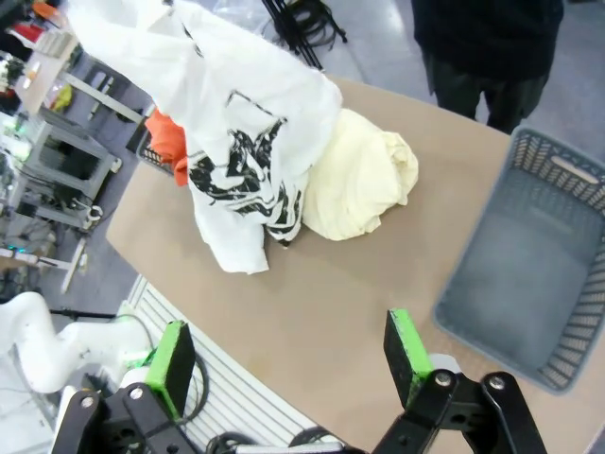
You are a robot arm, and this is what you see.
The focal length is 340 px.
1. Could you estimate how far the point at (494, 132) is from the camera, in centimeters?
51.6 cm
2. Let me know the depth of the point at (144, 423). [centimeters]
7.5 cm
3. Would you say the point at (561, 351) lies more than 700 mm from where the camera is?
No
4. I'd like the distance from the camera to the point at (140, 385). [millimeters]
88 mm
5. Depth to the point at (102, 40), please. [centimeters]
17.2 cm
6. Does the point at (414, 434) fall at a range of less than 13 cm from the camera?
Yes
